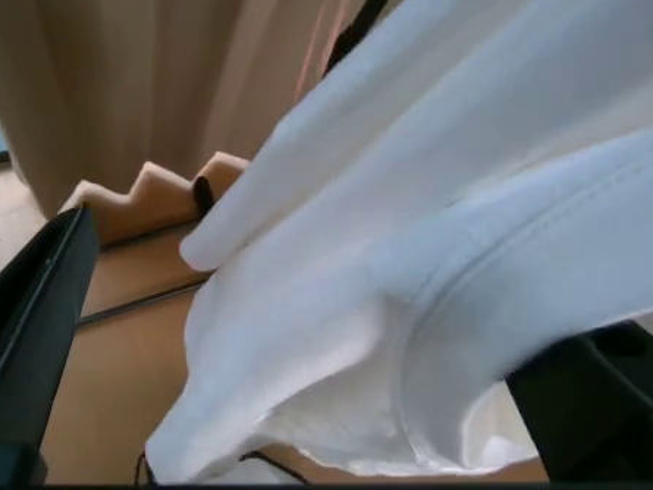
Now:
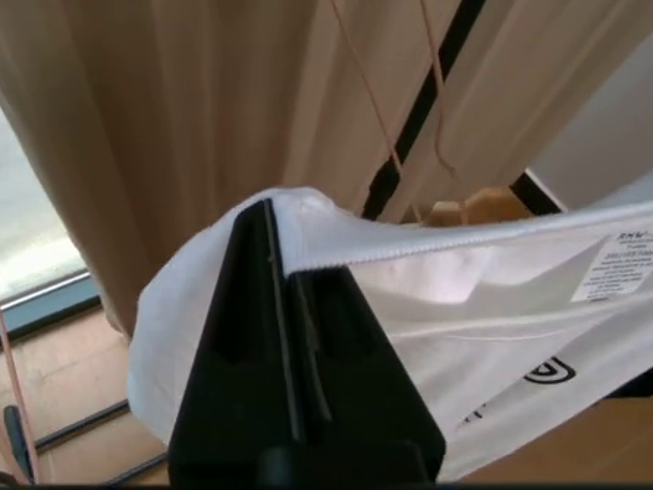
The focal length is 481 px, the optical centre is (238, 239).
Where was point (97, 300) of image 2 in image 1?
[6, 157]
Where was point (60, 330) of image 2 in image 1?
out of view
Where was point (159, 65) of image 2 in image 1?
out of view
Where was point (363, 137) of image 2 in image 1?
[329, 16]
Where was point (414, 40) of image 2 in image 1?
out of view
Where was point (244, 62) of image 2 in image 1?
out of view
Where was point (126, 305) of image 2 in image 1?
[34, 161]
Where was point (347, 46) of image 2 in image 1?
out of view
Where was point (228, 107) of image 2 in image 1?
out of view
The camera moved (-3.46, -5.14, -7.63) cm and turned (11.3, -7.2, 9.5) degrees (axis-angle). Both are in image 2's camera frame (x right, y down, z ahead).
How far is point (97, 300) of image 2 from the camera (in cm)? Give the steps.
In image 1: (6, 157)
Lens distortion: small
With the camera's turn undone = (6, 157) rotated by (-11.3, 7.2, -9.5) degrees = (76, 286)
Shift in x = 76 − 97 = -21 px
Pixels from centre = 76 − 238 = -162 px
Depth = (focal length × move right − pixels from centre × move ahead) ÷ shift = (481 × (-3.46) − (-162) × (-7.63)) ÷ (-21) = (-1664.26 − 1236.06) ÷ (-21) = -2900.32 ÷ (-21) = 138.1 cm
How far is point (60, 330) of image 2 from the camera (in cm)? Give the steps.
In image 1: out of view, so can't triangulate
Depth by eye ≈ 134.3 cm
